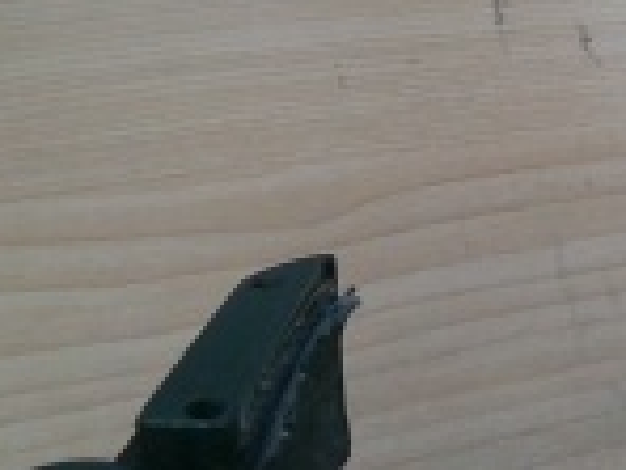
Distance of point 272,213 from the lens? No need to be exact. Reply in plain English.

Estimated at 20 centimeters.

Work out how far point 551,112 is from point 272,213. No need to be exact. Reply in plain English.

It comes to 7 centimeters.

Work out how far point 298,357 is from the camera's viewpoint. No need to be exact. Reply in plain English.

9 centimeters or so.

